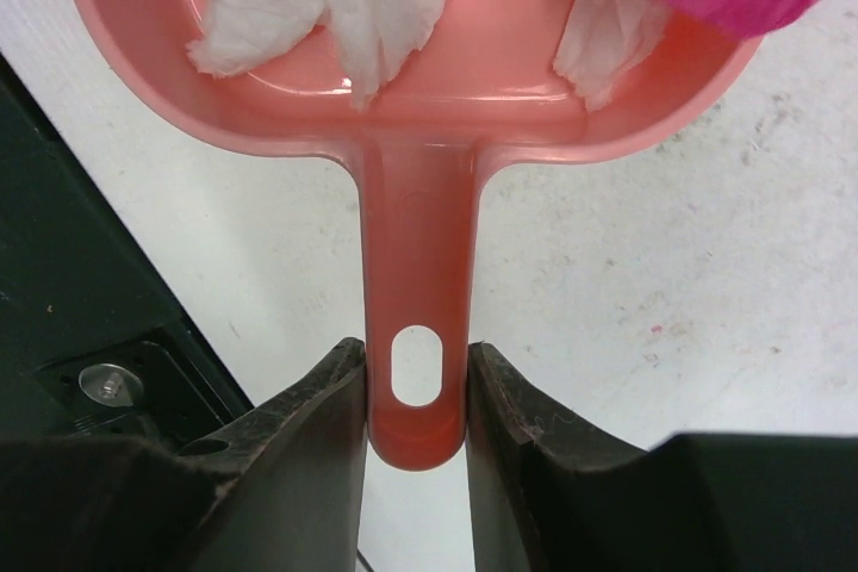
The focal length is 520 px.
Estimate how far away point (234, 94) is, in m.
0.122
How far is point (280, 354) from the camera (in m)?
0.260
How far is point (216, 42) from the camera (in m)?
0.119
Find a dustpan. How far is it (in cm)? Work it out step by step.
Pixel: (477, 112)
Endpoints: (417, 54), (417, 468)
Apparent size = 468 - 54 = 414 px
True size ~ 10.1 cm
Distance from the camera = focal length * true size / apparent size = 520 * 10.1 / 414 = 12.7 cm
